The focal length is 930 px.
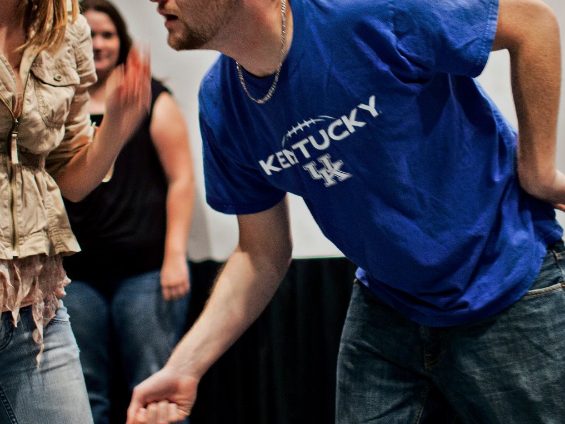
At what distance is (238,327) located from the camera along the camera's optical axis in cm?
160

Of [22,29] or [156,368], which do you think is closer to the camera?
[22,29]

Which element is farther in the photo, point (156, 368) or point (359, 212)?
point (156, 368)

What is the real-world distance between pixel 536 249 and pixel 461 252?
14 centimetres

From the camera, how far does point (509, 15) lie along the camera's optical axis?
150 cm

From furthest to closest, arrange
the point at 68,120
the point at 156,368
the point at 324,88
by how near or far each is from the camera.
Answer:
the point at 156,368, the point at 68,120, the point at 324,88

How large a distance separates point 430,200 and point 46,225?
637 millimetres

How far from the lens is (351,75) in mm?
1443

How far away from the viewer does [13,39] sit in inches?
62.4

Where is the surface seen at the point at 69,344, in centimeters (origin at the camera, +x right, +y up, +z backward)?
(-36, -23, -158)

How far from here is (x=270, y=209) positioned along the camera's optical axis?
5.45ft

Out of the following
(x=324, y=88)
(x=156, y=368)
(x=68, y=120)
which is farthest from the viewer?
(x=156, y=368)

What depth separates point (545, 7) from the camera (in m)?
1.56

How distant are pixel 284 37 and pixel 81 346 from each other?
1.90 meters

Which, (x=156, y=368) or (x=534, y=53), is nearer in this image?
(x=534, y=53)

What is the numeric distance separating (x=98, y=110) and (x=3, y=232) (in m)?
1.66

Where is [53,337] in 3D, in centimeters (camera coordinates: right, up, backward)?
(-38, -21, -155)

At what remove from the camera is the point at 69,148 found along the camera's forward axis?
1697 millimetres

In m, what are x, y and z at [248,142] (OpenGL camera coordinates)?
(-0.06, 0.12, -1.55)

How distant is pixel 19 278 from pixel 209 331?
325 mm

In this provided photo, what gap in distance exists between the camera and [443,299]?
1498 millimetres

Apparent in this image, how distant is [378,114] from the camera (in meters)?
1.45

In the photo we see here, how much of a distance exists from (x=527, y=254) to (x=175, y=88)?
210 centimetres
